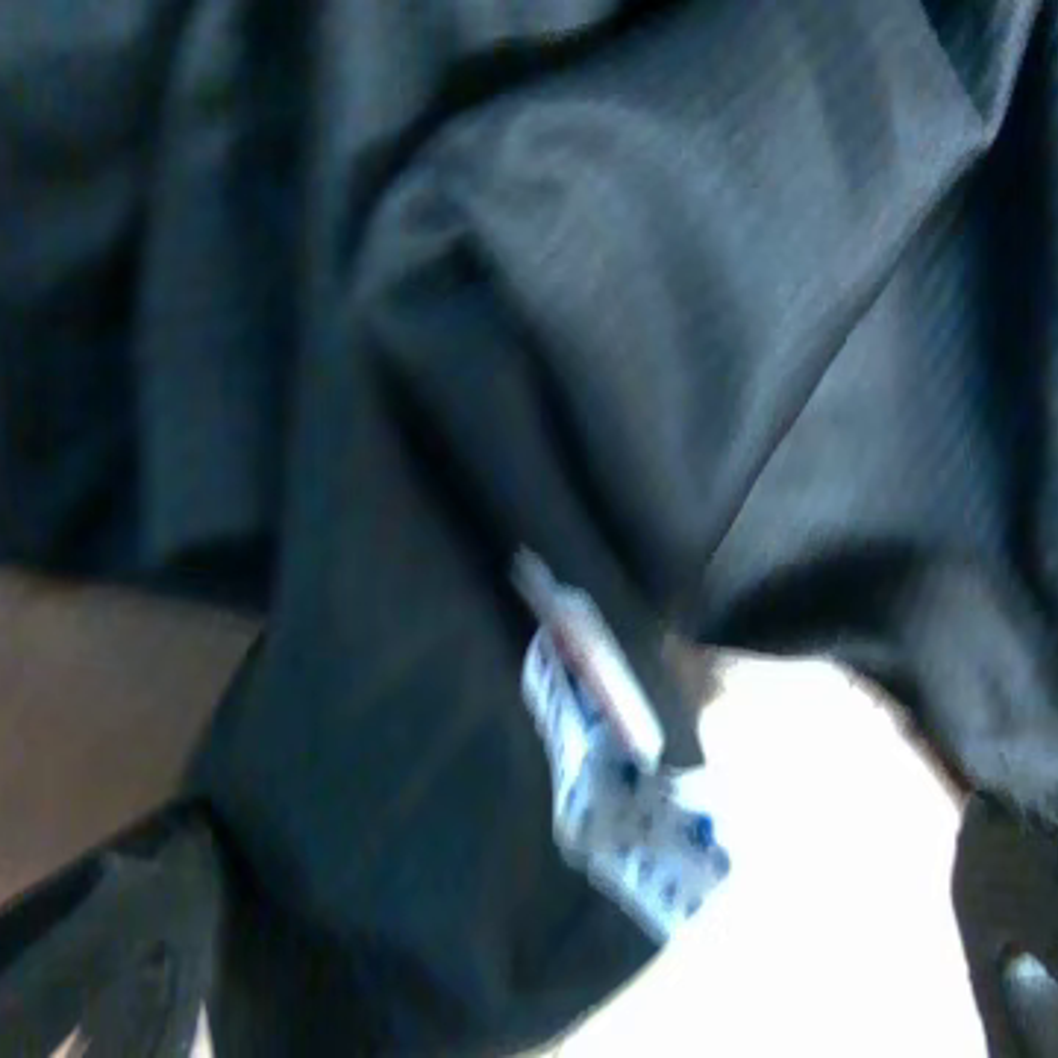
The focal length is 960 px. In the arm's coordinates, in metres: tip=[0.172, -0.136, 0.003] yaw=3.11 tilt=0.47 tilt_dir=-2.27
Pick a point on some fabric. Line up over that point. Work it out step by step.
Fabric: pixel (944, 324)
Going straight down, the gripper lands at: (570, 866)
Error right in the image ≈ 0.054 m
Error up in the image ≈ 0.059 m
Image right, in the arm's axes = (cos(yaw), sin(yaw)) = (cos(3.11), sin(3.11)) = (-1.000, 0.032)
Image up, in the arm's axes = (-sin(yaw), cos(yaw)) = (-0.032, -1.000)
Move = error right · image right + error up · image up = 0.054 · (-1.000, 0.032) + 0.059 · (-0.032, -1.000) = (-0.056, -0.057) m
Goal = tip + move = (0.172, -0.136) + (-0.056, -0.057) = (0.116, -0.193) m
Distance to move = √((-0.056)² + (-0.057)²) = 0.080 m
Lined up to begin with (within 0.02 m)? 0.080 ≥ 0.02, so no
